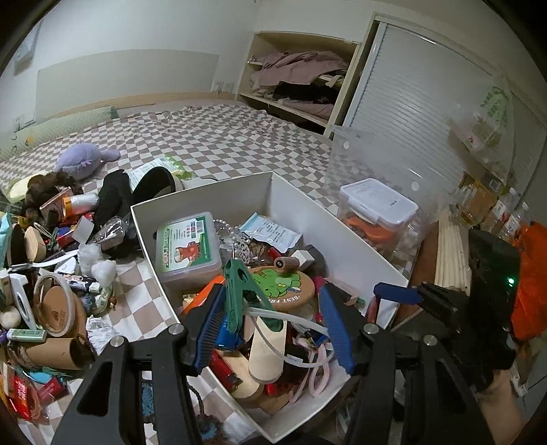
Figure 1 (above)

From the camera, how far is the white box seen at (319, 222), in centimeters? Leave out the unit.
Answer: 33.5
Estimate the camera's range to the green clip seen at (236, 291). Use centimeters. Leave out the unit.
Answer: 10.8
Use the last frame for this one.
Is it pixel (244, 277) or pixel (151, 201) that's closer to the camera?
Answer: pixel (244, 277)
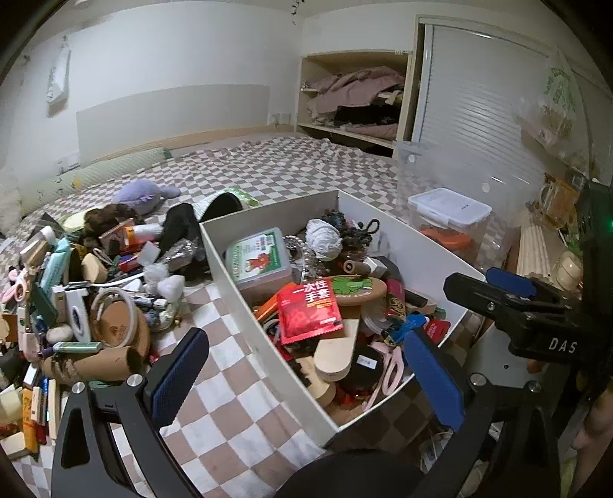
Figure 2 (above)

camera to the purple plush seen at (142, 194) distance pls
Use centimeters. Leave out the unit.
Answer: 48.3
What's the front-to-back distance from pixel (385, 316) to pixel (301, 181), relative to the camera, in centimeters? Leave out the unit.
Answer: 51.7
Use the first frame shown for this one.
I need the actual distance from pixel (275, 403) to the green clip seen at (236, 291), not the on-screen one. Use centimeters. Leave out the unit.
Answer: 18.4
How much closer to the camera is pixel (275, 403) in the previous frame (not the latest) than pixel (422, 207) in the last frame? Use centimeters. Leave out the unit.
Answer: 16.5
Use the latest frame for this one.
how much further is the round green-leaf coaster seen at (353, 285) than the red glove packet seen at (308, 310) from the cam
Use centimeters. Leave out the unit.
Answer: 4.0
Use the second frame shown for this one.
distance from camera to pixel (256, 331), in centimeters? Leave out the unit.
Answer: 19.1
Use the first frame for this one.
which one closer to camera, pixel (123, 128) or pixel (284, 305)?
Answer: pixel (284, 305)
